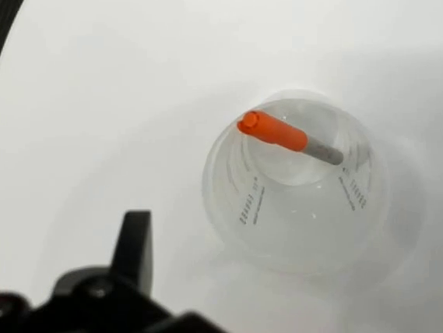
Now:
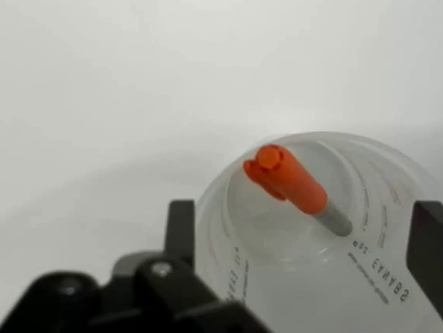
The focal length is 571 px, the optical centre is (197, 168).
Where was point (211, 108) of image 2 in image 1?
[234, 70]
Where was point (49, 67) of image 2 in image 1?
[111, 49]
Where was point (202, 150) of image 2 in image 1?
[229, 102]
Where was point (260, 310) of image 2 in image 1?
[281, 219]
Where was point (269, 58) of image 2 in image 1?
[275, 28]
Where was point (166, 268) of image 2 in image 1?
on the gripper
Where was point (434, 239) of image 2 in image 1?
on the gripper
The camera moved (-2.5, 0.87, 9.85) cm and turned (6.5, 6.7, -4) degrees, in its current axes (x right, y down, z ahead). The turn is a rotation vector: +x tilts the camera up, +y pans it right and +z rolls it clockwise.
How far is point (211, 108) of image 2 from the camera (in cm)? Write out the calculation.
Same point in image 1: (234, 70)
Lens distortion: small
Without the rotation = (234, 70) rotated by (-6.5, -6.7, 4) degrees = (171, 136)
Parallax in x = 171 - 211 = -40 px
Pixels from centre = 171 - 197 = -26 px
Depth = (focal length * move right - pixels from centre * move ahead) / parallax = (571 * (-2.5) - (-26) * 9.85) / (-40) = (-1427.5 - (-256.1)) / (-40) = -1171.4 / (-40) = 29.3 cm
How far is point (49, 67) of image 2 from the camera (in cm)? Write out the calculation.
Same point in image 1: (111, 49)
Lens distortion: small
Without the rotation = (111, 49) rotated by (-6.5, -6.7, 4) degrees = (50, 105)
Parallax in y = 105 - 67 = 38 px
Pixels from centre = 105 - 168 = -63 px
Depth = (focal length * move down - pixels from centre * move ahead) / parallax = (571 * 0.87 - (-63) * 9.85) / 38 = (496.77 - (-620.55)) / 38 = 1117.32 / 38 = 29.4 cm
